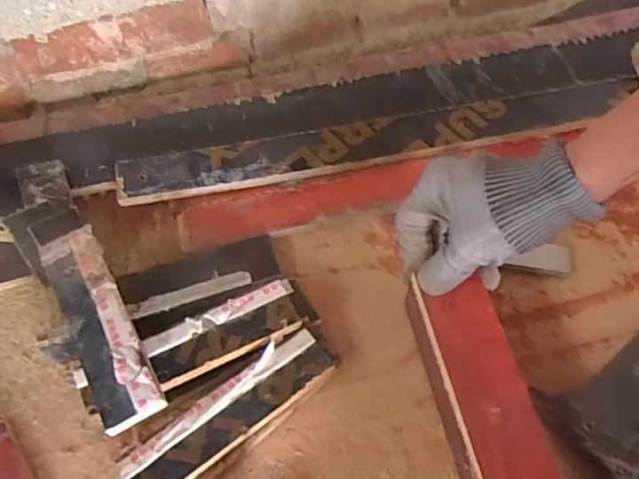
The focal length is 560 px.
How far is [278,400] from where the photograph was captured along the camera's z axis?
1.325 ft

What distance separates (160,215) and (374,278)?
20.4cm

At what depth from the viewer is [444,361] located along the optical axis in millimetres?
383

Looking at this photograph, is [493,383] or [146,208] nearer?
[493,383]

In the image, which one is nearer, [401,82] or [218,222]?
[218,222]

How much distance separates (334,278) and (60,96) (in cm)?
36.1

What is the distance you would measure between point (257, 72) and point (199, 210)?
0.211m

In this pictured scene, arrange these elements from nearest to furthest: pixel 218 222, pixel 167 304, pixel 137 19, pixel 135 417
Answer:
1. pixel 135 417
2. pixel 167 304
3. pixel 218 222
4. pixel 137 19

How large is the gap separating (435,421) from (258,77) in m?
0.402

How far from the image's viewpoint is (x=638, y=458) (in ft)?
1.184

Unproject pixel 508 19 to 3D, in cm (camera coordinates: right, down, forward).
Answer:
(22.6, -26.4, 67.0)

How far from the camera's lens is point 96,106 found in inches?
23.10

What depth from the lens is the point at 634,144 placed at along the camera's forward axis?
32.8 centimetres

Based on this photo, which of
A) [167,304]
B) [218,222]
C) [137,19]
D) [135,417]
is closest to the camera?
[135,417]

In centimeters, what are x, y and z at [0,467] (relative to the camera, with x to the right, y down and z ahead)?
(-22.8, 16.3, 39.9)

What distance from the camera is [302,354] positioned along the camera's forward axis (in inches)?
16.68

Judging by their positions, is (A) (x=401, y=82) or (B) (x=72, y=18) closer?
(B) (x=72, y=18)

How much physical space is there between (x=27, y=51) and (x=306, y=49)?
286mm

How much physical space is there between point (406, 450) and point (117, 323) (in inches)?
9.10

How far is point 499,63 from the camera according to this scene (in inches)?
23.36

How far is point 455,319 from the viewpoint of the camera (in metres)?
0.396

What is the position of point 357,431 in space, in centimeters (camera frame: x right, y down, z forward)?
(2.9, 14.5, 42.2)

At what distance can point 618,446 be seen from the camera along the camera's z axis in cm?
37.2
